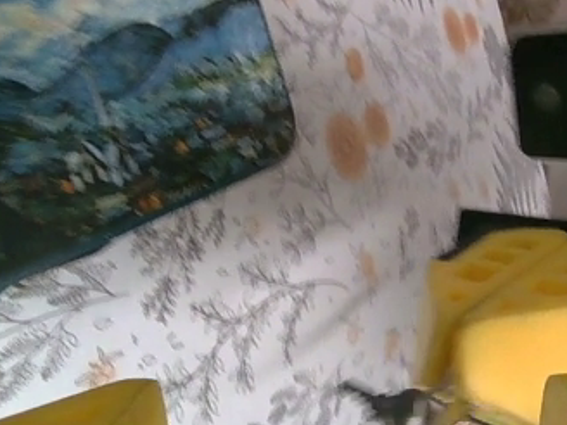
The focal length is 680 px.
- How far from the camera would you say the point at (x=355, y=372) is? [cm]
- roughly 34.9 centimetres
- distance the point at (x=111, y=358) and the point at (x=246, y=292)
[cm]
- roughly 7.2 centimetres
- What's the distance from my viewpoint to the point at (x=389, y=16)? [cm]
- roughly 44.3 centimetres
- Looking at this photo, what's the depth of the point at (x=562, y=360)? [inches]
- roughly 5.5 inches
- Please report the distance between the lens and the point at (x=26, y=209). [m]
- roughly 0.138 metres
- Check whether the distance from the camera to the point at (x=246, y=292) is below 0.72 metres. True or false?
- true
